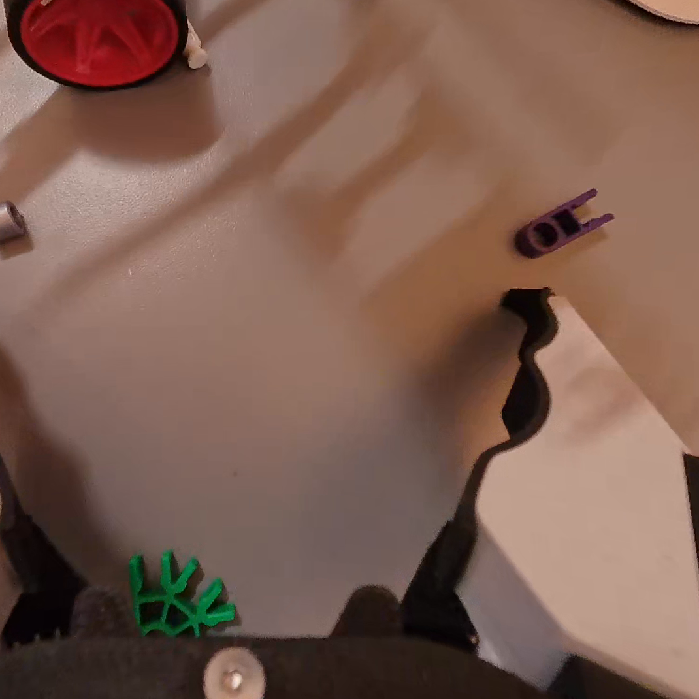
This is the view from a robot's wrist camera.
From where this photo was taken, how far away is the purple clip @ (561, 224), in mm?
156 millimetres, roughly.

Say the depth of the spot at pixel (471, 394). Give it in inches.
Estimated at 5.8 inches.

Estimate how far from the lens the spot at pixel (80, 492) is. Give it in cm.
12.4 centimetres from the camera.

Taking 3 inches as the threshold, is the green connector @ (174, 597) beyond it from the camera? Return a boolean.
true

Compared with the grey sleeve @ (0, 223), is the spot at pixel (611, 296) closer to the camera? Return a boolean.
false

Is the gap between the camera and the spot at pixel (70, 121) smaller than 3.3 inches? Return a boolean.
false

